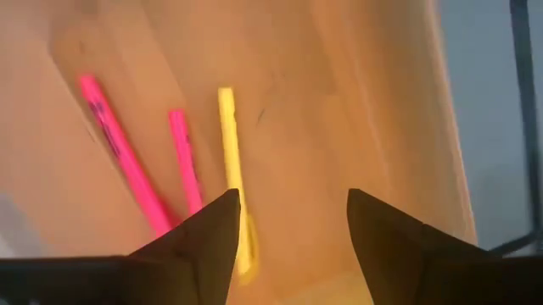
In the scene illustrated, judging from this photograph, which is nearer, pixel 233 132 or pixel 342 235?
pixel 233 132

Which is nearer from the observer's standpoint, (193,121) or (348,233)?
(193,121)

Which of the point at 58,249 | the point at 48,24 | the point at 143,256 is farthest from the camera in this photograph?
the point at 58,249

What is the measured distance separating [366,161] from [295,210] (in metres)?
0.063

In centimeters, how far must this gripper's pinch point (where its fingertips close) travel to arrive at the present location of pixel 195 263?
5.9

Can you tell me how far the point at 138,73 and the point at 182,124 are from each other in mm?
40

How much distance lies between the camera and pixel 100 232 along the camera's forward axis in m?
0.184

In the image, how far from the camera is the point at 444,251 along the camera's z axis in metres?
0.060

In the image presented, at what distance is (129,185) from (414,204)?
0.666ft

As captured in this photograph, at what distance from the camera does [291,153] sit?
0.190 meters

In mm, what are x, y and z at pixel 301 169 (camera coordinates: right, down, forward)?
(23, 11, 193)

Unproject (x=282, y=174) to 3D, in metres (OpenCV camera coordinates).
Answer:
(0.010, 0.015, 0.192)

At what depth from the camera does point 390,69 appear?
0.177 metres

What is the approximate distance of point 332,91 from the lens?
0.183 meters

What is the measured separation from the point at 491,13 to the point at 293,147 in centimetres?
16.6

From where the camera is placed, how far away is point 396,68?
176 mm

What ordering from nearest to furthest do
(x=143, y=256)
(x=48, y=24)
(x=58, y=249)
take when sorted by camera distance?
1. (x=143, y=256)
2. (x=48, y=24)
3. (x=58, y=249)

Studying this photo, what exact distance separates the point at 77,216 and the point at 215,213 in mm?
150

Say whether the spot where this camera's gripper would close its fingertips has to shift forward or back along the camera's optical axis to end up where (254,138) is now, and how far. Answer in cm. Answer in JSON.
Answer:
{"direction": "forward", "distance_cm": 7.4}

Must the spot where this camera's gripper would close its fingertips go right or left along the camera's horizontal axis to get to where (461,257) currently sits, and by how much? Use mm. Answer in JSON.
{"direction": "right", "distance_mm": 30}

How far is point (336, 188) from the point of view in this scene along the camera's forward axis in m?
0.201

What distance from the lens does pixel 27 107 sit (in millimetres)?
160

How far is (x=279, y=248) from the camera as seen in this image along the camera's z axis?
0.206m

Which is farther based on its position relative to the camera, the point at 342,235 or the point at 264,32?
the point at 342,235

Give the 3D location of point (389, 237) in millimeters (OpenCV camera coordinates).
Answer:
(33, 23, 75)

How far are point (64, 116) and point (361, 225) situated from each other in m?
0.176

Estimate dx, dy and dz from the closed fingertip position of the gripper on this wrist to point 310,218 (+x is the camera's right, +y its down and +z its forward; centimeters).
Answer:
(2.0, 2.9, 9.4)
